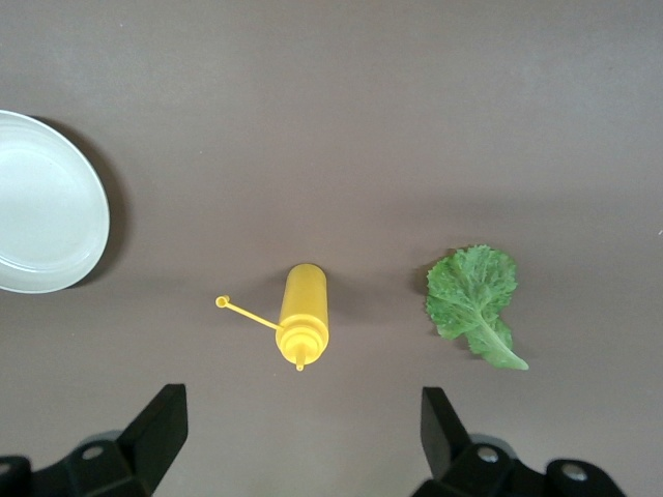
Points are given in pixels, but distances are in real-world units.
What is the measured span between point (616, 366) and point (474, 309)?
240 millimetres

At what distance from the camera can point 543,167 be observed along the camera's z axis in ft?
1.48

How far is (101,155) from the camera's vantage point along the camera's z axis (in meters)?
0.43

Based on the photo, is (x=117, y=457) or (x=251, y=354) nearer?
(x=117, y=457)

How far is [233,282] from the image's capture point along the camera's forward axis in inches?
19.05

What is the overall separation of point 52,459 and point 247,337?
34.2cm

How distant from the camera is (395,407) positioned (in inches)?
21.51

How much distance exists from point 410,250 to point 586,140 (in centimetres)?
23.0

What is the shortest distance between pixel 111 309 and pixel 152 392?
0.13 metres

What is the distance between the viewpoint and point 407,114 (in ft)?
1.41

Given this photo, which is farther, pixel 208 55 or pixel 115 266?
pixel 115 266

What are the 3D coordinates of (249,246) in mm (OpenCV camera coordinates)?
(-100, -4, 471)

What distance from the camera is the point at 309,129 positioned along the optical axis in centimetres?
43.2

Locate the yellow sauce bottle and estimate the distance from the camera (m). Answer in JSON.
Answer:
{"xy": [304, 326], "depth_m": 0.343}

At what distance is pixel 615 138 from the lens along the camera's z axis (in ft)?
1.46

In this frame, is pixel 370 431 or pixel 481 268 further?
pixel 370 431

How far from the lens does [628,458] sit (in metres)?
0.58

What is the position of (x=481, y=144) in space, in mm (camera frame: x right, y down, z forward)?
(163, -117, 442)
